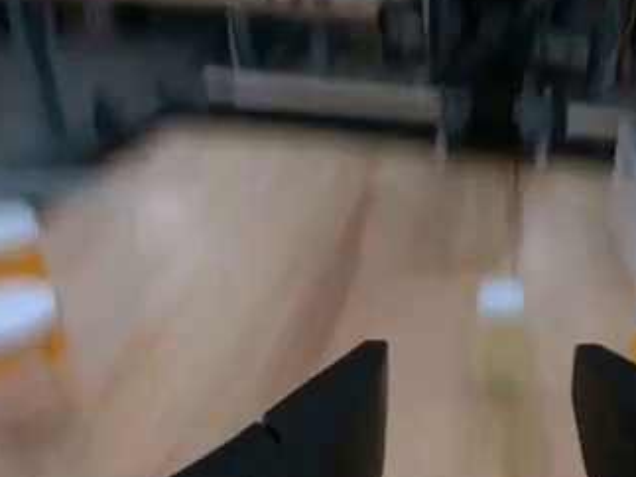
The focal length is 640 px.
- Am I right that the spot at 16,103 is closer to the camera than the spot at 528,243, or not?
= No
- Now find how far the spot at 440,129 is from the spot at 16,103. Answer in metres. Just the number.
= 2.758
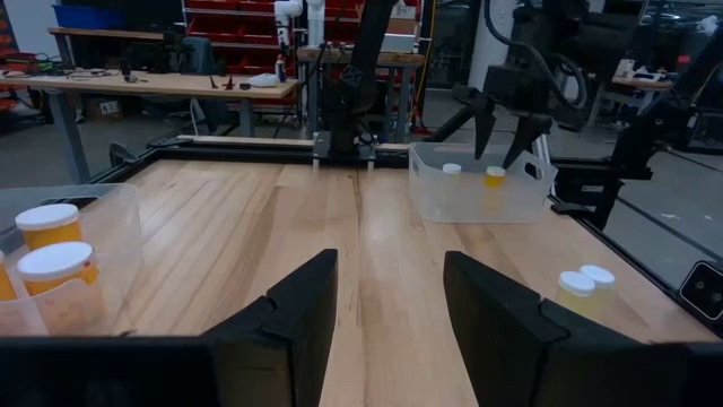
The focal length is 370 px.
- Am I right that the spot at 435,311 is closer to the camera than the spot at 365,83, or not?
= Yes
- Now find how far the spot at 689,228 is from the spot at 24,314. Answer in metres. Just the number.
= 2.927
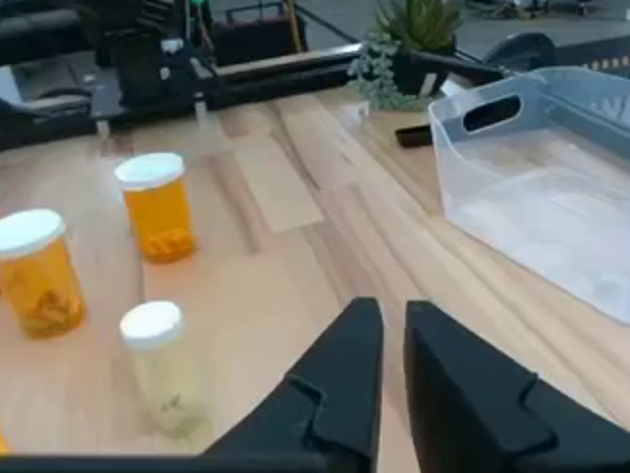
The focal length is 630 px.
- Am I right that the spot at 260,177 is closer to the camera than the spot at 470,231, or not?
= No
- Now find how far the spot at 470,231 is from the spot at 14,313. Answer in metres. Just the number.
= 0.310
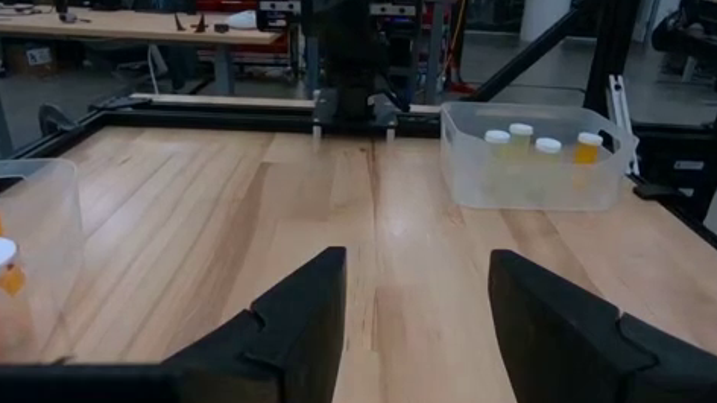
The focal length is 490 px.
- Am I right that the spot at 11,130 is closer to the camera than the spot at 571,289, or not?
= No
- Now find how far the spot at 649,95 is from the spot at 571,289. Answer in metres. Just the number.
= 4.043
